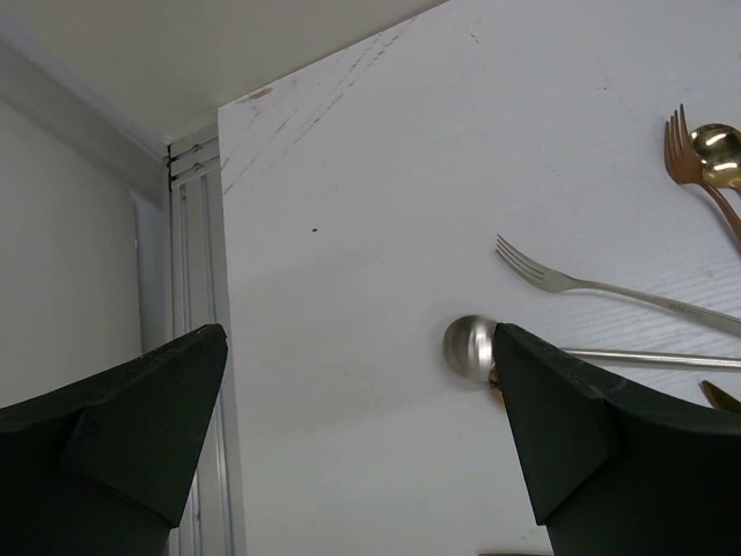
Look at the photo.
- To close up the packing gap between the gripper and the silver spoon at column 469, row 335, which direction should the silver spoon at column 469, row 335 be pushed, as seen from the camera, right or left?
A) right B) left
- B)
- Annotating this image, I draw a line starting at the gold spoon at column 716, row 141 and ending at the gripper. Does it head left or right?
A) left B) right
- A)
- Would a sideways shift to the camera's left take the gripper away from or toward the gold knife at column 721, row 400?
A) away from B) toward
- A)
- To slide the gold spoon at column 716, row 141 until it touches the silver spoon at column 469, row 335, which way, left or right, must the gold spoon at column 716, row 141 be pushed as seen in the image?
A) left B) right
- A)
- With the camera held level facing north, which way from centre lies the silver fork at column 547, row 278, west or east?
A) west B) east
- B)
- Which half of the picture (right or left) would you mask so that the silver fork at column 547, row 278 stays visible?
A) right B) left
- B)
